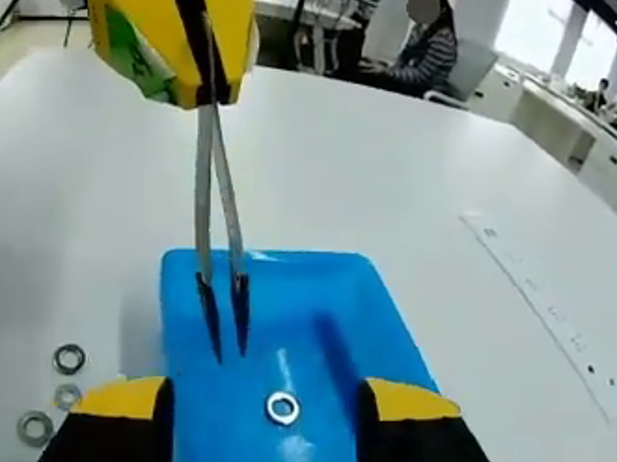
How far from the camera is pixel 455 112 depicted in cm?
87.3

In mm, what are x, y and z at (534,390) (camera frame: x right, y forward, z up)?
(178, 254, -126)

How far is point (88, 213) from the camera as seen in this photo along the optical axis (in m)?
0.27

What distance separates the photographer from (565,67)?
4.88 metres

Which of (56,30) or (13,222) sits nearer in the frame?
(13,222)

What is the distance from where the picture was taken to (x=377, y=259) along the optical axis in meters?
0.33

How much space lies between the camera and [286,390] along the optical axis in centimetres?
20.6

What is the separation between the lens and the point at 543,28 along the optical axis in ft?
14.26

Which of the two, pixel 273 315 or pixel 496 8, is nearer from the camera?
pixel 273 315

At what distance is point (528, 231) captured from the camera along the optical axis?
1.543 feet

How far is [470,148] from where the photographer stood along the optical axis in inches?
26.66

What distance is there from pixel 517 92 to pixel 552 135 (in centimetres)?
44.1

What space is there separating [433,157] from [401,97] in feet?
0.99

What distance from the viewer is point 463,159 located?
1.999 feet

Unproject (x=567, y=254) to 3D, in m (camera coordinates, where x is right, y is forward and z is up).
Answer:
(0.360, 0.460, -0.038)

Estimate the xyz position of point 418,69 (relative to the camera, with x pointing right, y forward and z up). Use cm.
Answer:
(59.3, 189.1, 83.2)

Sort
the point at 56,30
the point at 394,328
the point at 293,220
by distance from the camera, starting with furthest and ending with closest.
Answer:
the point at 56,30, the point at 293,220, the point at 394,328

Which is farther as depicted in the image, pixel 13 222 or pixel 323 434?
pixel 13 222

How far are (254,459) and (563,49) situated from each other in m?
6.65

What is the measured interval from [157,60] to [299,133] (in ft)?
1.39

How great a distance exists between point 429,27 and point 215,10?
213.6 centimetres

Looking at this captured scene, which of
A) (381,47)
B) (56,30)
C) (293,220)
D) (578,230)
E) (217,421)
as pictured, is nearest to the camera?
(217,421)

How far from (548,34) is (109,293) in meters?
6.26
